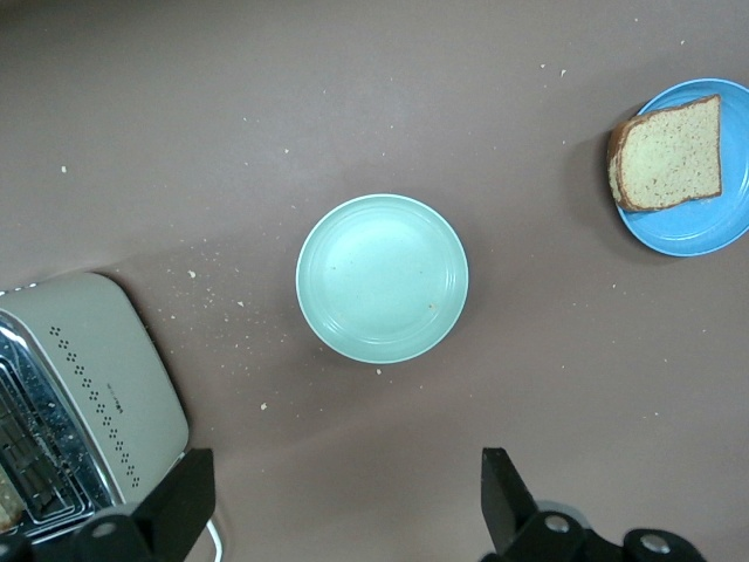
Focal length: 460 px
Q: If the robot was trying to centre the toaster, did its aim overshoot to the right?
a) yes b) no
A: a) yes
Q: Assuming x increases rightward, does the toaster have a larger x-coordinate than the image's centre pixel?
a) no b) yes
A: a) no
